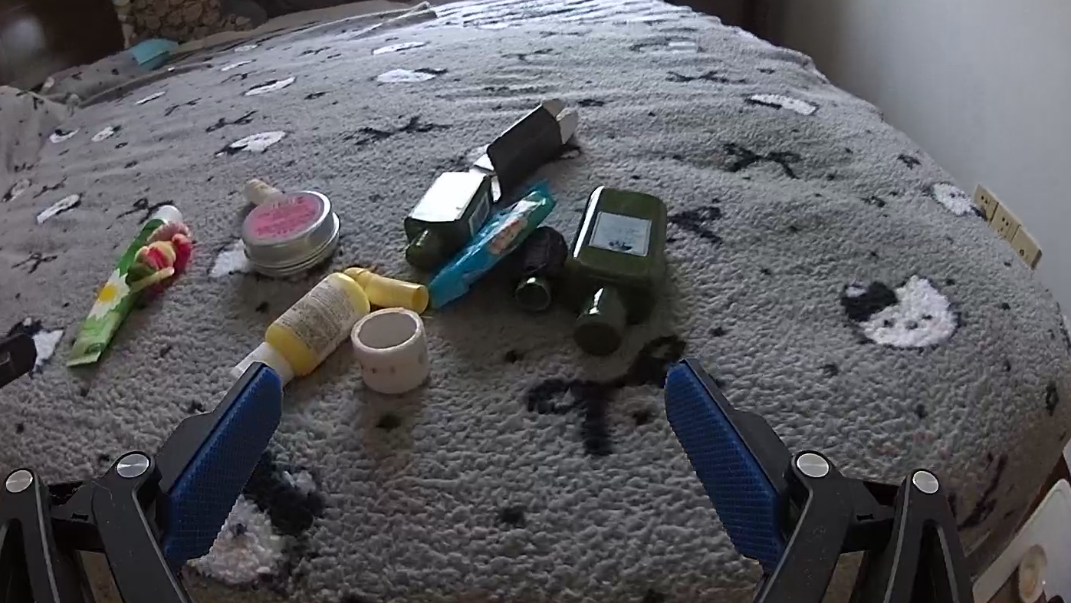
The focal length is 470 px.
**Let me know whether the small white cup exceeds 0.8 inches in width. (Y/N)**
Y

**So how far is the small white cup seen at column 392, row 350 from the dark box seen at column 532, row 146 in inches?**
~8 inches

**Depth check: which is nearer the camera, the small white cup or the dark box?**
the small white cup

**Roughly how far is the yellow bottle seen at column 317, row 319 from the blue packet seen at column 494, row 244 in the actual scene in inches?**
~4 inches

